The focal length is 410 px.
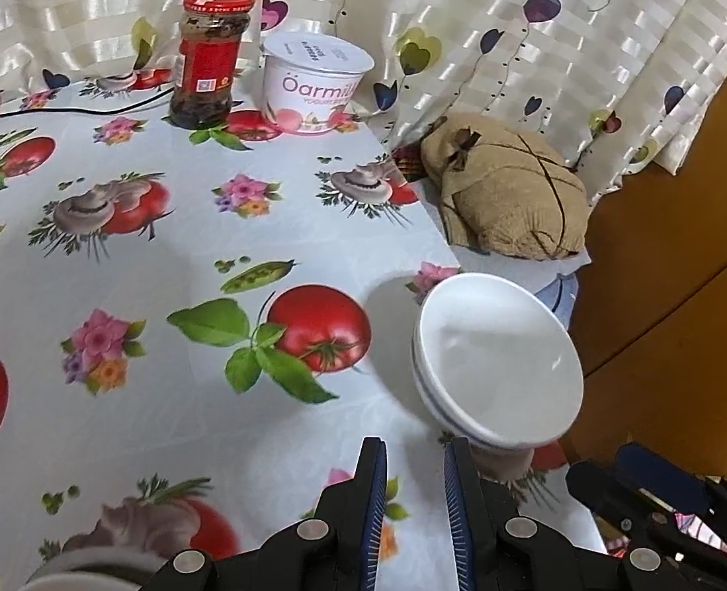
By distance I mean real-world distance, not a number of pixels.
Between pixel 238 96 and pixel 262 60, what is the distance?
86mm

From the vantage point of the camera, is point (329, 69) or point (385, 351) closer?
point (385, 351)

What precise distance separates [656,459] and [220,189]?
352mm

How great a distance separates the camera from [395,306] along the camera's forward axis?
291 millimetres

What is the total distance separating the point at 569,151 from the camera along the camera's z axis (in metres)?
0.736

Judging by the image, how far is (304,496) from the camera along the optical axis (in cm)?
19.3

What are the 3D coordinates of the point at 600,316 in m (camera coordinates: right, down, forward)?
(0.568, 0.037, 0.861)

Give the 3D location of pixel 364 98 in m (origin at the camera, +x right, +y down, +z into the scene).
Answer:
(-0.005, -0.261, 0.493)

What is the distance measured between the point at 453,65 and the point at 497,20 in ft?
0.315

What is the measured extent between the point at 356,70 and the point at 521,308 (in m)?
0.271

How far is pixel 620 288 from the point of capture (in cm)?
80.1

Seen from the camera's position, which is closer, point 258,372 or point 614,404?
point 258,372

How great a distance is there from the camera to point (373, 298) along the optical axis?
290 mm

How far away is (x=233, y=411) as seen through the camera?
0.211 meters

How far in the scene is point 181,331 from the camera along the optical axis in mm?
230

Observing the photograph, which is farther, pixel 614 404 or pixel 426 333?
pixel 614 404

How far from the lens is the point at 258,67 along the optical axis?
1.524 ft
